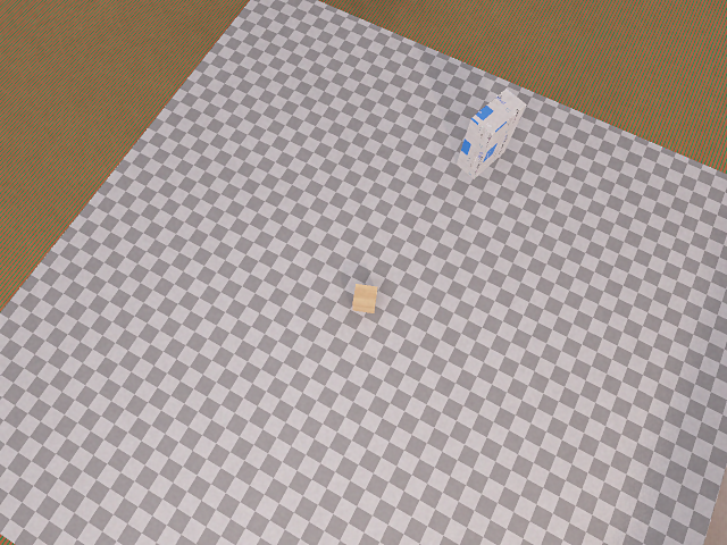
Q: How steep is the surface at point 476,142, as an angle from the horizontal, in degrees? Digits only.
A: 90
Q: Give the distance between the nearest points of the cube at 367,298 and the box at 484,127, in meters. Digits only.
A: 0.199
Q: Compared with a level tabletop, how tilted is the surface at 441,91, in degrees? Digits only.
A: 0
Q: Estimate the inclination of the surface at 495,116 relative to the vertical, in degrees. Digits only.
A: 90
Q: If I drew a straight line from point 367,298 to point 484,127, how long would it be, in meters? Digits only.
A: 0.232
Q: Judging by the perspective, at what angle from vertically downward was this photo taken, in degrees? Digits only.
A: 19
